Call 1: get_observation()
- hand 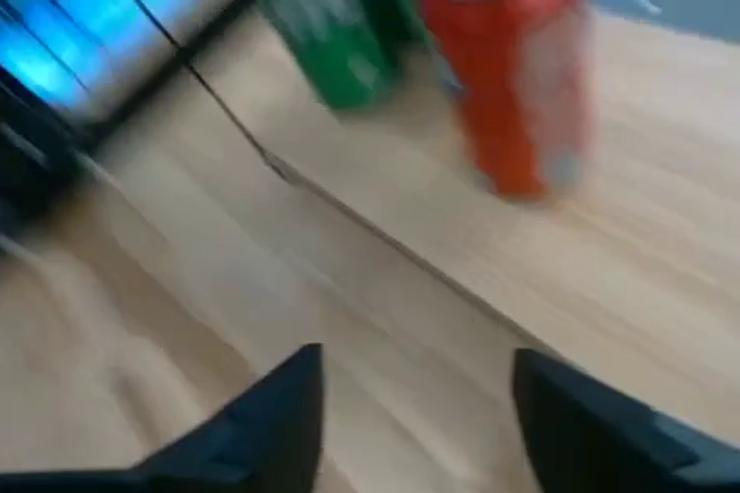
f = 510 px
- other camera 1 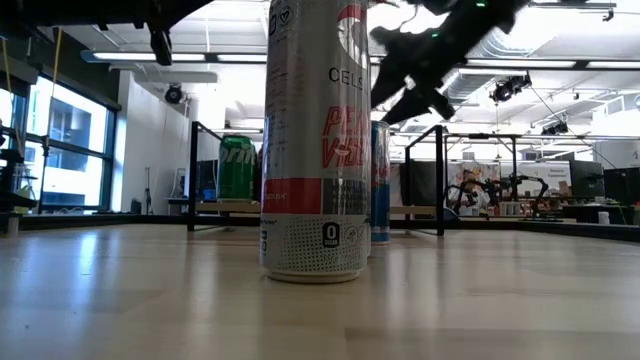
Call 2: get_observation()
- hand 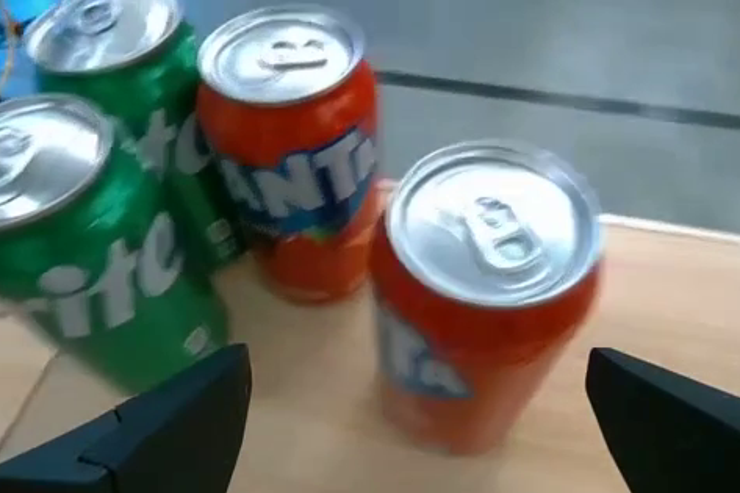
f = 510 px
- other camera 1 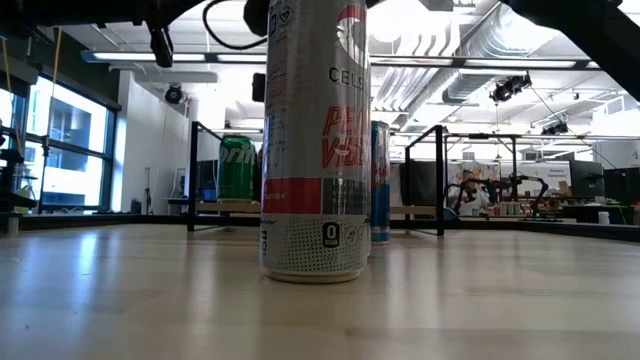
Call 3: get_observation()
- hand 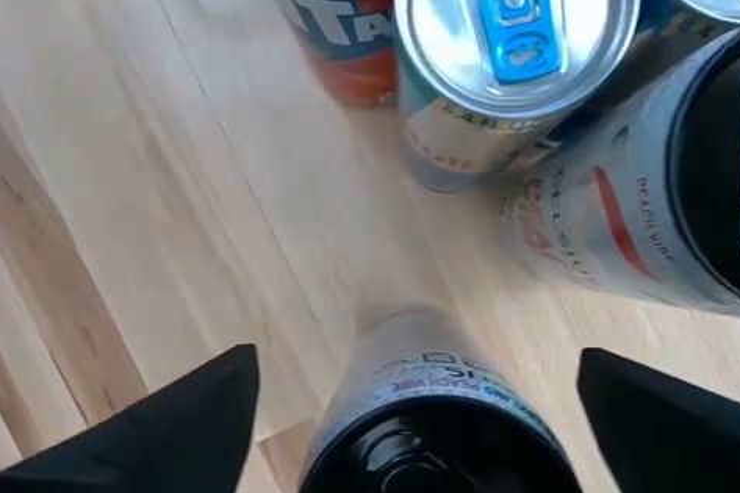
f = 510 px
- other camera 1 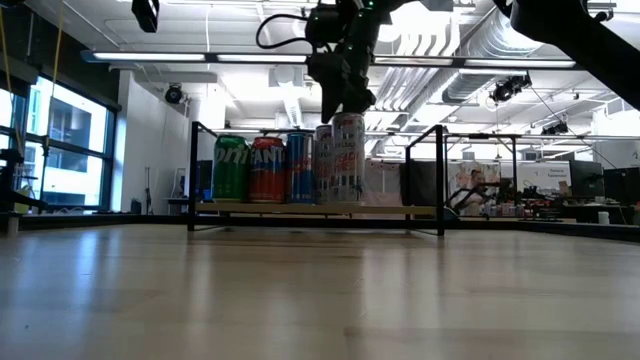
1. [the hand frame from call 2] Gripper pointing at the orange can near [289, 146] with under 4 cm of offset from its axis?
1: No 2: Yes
1
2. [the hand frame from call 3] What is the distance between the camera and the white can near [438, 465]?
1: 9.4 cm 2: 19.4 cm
1
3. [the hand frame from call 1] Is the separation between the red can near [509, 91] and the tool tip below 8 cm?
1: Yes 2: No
2
